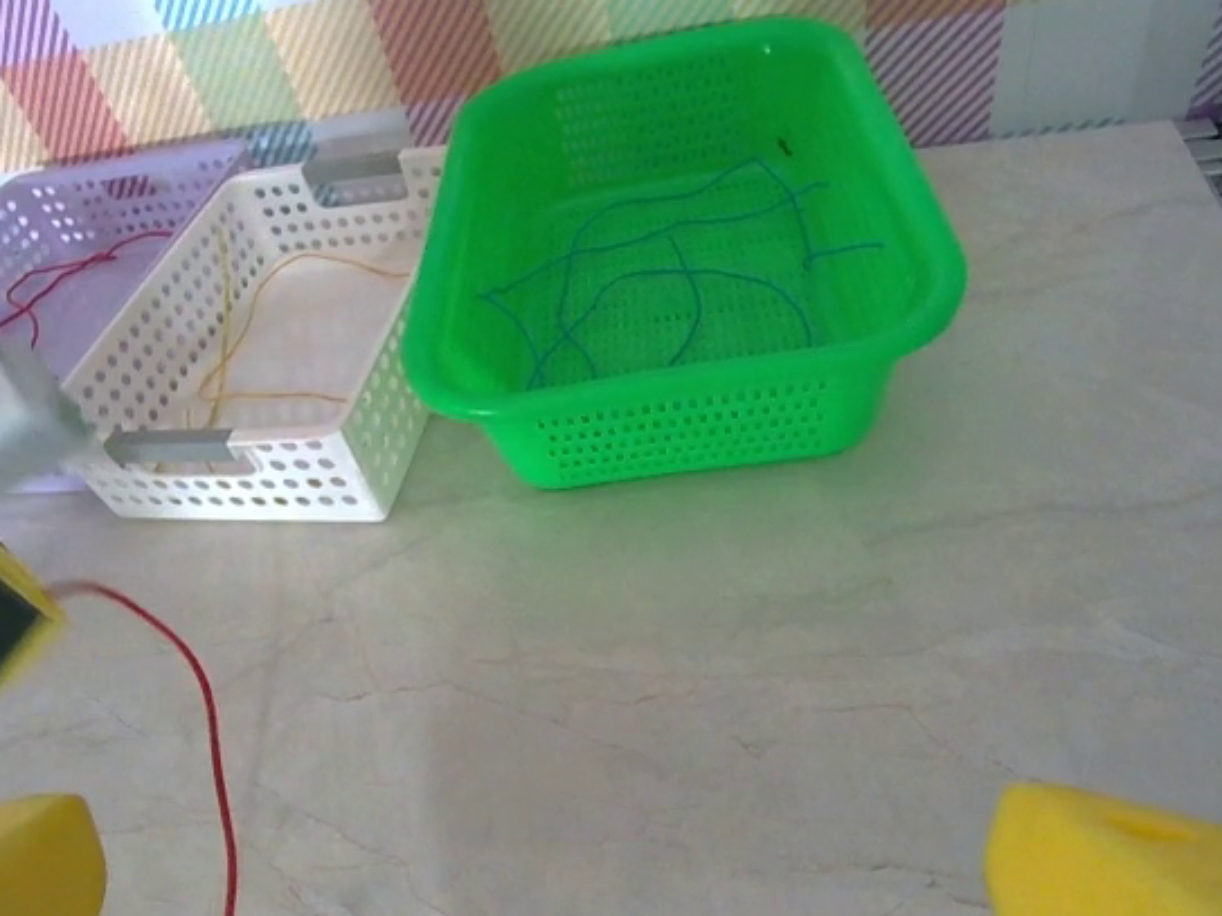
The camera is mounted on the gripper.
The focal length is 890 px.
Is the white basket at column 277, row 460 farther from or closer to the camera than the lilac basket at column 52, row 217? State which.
closer
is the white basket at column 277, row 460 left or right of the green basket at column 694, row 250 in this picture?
left
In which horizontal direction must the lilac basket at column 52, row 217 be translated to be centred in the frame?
right
